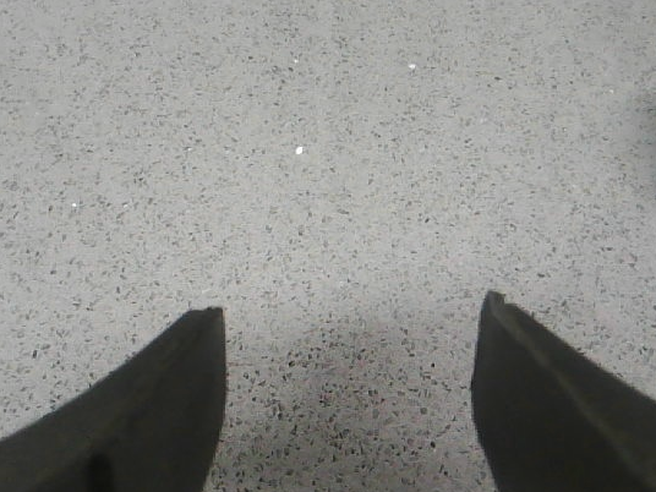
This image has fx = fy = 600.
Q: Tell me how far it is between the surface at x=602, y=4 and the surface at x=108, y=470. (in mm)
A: 380mm
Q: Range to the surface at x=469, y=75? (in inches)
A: 13.1in
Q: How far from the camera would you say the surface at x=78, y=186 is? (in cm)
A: 30.5cm
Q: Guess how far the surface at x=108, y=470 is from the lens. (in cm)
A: 7.5cm
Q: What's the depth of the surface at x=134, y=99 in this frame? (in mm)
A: 326mm
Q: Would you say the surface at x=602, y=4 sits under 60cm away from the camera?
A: Yes
